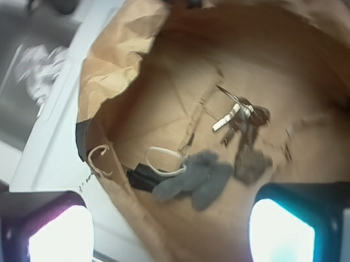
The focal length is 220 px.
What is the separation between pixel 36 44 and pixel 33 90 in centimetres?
6.7

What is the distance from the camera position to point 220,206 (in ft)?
0.769

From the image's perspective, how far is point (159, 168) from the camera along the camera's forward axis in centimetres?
23.7

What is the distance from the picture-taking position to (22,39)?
0.943ft

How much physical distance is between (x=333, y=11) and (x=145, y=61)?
181mm

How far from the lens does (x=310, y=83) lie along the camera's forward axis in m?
0.244

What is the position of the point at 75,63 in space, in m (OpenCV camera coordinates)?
(-0.119, -0.081, 0.252)

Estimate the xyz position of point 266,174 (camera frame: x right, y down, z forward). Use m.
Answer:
(0.099, 0.047, 0.238)

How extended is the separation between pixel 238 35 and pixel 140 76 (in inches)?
4.58

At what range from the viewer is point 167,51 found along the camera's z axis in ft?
0.822

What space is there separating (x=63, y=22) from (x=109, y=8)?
0.073m

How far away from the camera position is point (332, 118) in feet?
0.784

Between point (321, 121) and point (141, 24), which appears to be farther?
point (321, 121)

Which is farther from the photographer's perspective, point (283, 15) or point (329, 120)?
point (329, 120)

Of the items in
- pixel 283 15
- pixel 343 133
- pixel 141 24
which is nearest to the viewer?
pixel 141 24

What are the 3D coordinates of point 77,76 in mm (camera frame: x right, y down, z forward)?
(-116, -65, 251)

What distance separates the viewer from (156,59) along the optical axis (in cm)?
25.0

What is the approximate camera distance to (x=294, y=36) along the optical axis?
0.212m

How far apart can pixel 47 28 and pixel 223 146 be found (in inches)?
11.16

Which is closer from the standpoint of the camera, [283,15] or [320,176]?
[283,15]

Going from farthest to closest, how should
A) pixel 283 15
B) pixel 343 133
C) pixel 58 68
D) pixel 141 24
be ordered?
pixel 58 68 → pixel 343 133 → pixel 283 15 → pixel 141 24

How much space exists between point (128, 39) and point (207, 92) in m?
0.126

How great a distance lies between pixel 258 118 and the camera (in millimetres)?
244
